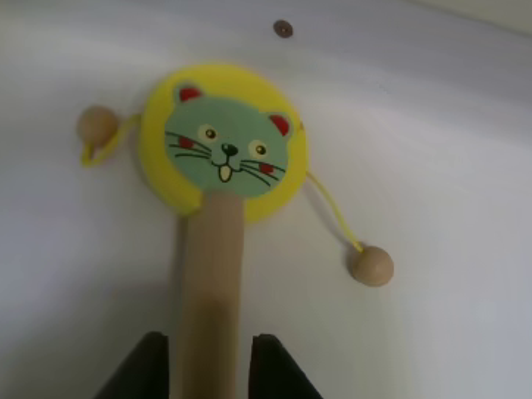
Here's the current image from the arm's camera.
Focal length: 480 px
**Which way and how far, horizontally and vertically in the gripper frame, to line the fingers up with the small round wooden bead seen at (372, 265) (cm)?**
The alignment correction needed for the small round wooden bead seen at (372, 265) in the gripper's frame is 5.4 centimetres to the right and 2.4 centimetres down.

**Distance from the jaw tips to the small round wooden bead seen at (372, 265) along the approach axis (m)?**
Around 0.059 metres to go.

